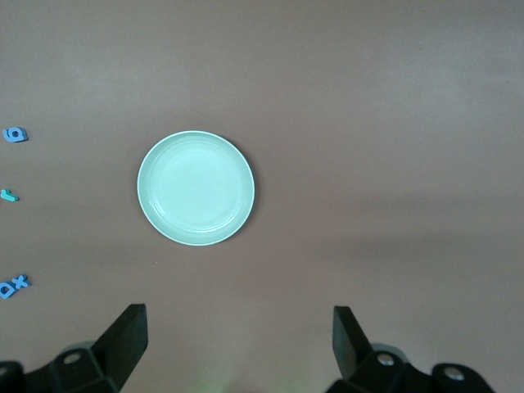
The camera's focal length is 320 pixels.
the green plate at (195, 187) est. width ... 20.1 centimetres
